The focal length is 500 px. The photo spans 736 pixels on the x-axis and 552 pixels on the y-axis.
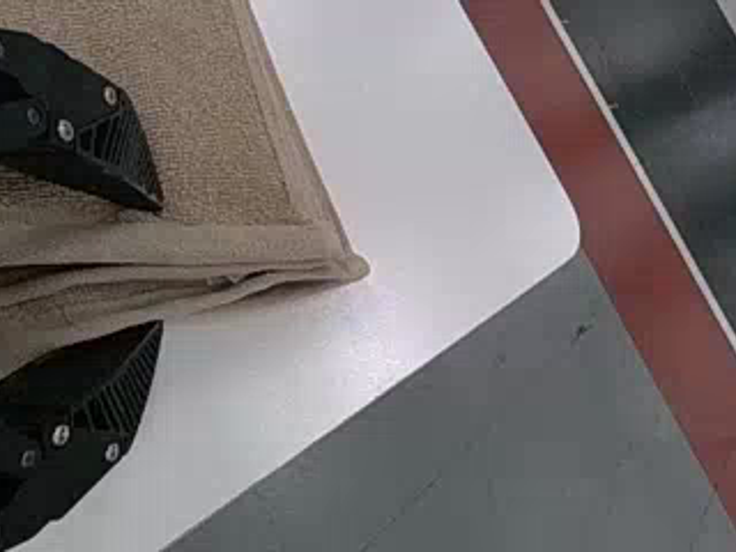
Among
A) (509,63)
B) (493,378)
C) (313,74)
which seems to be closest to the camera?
(313,74)

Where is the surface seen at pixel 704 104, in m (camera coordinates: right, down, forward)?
(2.389, -1.220, 3.664)

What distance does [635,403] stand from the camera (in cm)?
188.9

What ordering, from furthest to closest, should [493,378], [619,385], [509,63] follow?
[509,63] → [619,385] → [493,378]

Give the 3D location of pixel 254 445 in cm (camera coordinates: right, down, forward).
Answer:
(-4.5, 6.7, 19.6)

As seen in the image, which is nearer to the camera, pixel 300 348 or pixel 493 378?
pixel 300 348

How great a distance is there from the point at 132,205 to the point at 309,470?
1.009 m

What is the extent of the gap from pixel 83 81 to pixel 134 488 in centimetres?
13.4

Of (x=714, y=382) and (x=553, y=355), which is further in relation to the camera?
(x=714, y=382)

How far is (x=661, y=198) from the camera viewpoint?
8.632 feet

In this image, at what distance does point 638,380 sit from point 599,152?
3.527ft

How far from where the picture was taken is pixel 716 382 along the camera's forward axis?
2.308m

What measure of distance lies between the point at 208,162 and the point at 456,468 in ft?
4.165

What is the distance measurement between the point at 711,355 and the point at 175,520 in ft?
9.091

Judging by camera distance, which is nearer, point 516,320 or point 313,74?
point 313,74

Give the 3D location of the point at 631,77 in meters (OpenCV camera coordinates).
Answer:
(1.533, -1.164, 2.987)

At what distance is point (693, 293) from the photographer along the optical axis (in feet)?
8.165

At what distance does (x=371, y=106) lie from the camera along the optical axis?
0.999 feet

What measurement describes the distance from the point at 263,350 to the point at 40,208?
0.101 m

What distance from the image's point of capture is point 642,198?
2.523 m

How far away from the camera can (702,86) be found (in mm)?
3794

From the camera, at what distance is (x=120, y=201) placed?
181 mm

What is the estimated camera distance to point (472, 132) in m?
0.357
